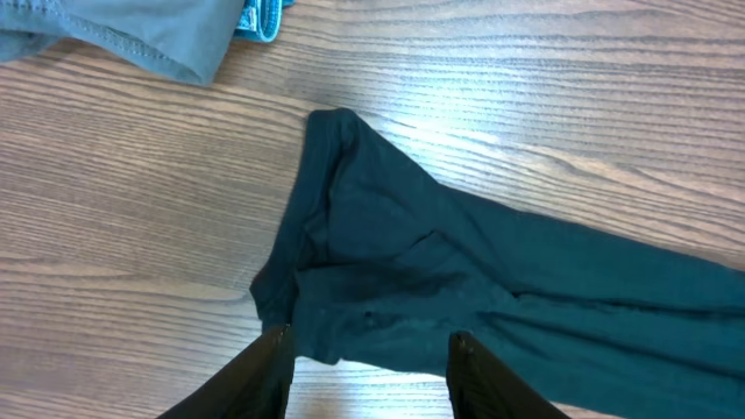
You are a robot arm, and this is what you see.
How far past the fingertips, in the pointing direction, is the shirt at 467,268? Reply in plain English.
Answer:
The forward offset of the shirt at 467,268 from the gripper's fingertips along the approach axis is 7.3 inches.
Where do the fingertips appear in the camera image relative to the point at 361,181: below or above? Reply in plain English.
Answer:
The fingertips appear below the point at 361,181 in the camera image.
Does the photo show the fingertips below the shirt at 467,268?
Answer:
Yes.
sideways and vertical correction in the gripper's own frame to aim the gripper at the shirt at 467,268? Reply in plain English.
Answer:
The alignment correction needed for the shirt at 467,268 in gripper coordinates is 3.0 inches to the right and 4.1 inches down.
